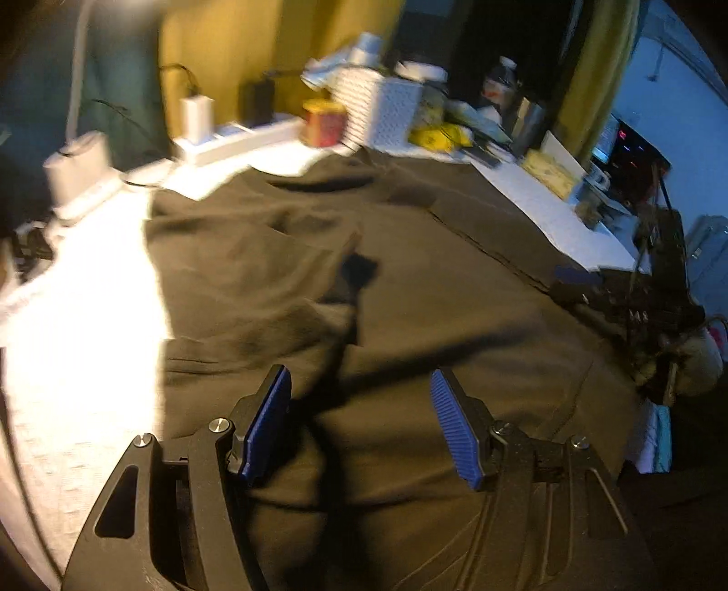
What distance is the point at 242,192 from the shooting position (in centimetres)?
23.6

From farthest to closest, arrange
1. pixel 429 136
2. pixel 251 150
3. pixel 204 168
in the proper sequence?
pixel 429 136 > pixel 251 150 > pixel 204 168

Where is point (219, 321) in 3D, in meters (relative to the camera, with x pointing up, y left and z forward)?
(-0.012, 0.083, 0.147)

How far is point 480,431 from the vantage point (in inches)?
2.77

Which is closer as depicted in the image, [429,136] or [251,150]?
[251,150]

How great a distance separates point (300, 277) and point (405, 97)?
302 mm

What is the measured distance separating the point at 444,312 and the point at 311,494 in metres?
0.150

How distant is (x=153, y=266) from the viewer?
0.555ft

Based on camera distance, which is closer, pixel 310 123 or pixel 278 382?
pixel 278 382

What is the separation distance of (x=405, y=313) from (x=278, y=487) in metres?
0.136

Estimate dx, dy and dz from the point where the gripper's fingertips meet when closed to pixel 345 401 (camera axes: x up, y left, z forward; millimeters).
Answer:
(-20, 9, 14)

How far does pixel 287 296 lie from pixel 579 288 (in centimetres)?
24.8

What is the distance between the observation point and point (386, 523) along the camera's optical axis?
109 millimetres

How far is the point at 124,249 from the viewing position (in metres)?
0.173

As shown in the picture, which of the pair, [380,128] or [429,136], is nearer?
[380,128]

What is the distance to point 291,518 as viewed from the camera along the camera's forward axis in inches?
3.87

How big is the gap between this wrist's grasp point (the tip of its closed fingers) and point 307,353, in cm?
3.1

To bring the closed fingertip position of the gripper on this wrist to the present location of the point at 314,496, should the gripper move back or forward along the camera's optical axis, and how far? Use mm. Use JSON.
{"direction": "back", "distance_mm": 23}

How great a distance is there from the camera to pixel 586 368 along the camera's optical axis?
0.191 m

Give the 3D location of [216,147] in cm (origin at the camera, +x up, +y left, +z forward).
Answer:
(18.3, 17.4, 26.5)

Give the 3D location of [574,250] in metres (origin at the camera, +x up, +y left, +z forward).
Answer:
(0.074, -0.314, 0.319)

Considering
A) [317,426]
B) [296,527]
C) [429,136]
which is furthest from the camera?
[429,136]

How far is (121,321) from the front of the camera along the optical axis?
13.8cm

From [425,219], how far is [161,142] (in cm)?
35.7

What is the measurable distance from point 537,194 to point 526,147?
0.177m

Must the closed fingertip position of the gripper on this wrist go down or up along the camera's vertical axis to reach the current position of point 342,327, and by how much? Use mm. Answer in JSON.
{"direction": "up", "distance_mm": 20}

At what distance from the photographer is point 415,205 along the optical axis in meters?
0.272
